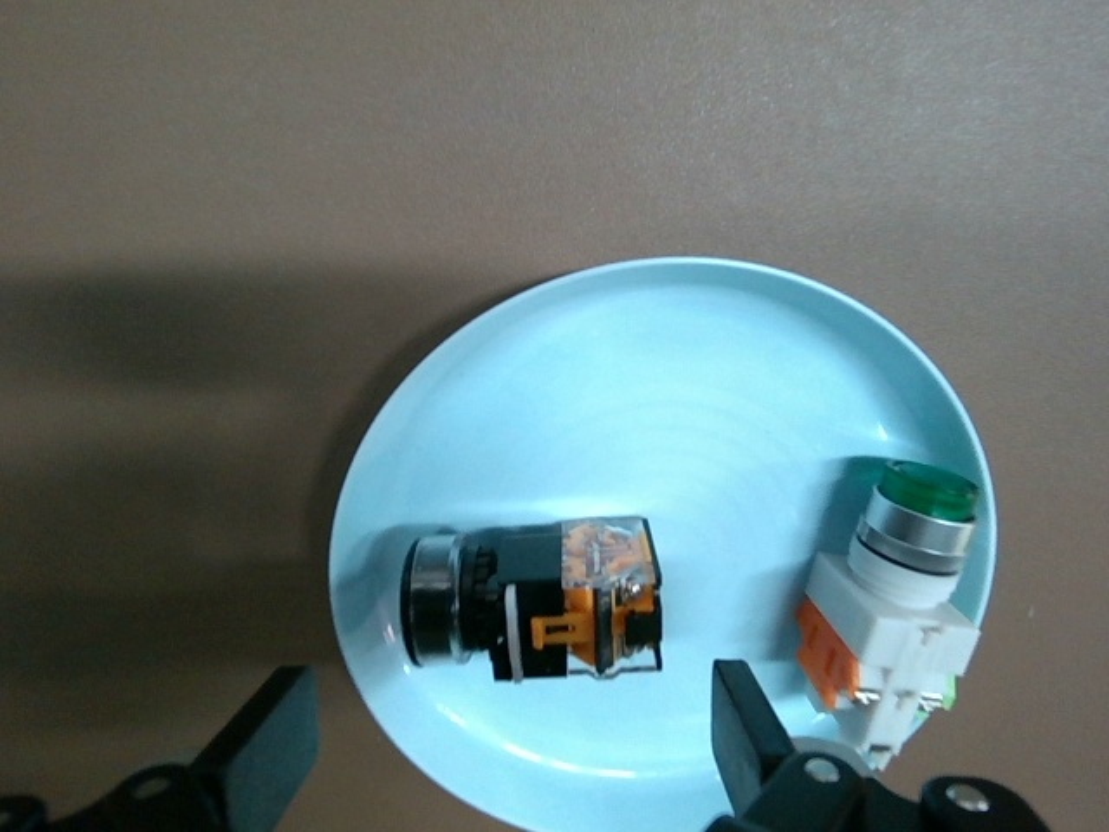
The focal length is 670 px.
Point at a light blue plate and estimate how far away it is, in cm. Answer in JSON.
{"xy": [721, 399], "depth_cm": 18.4}
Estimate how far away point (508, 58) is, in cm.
15.9
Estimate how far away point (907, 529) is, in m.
0.173
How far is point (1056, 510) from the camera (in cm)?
20.2
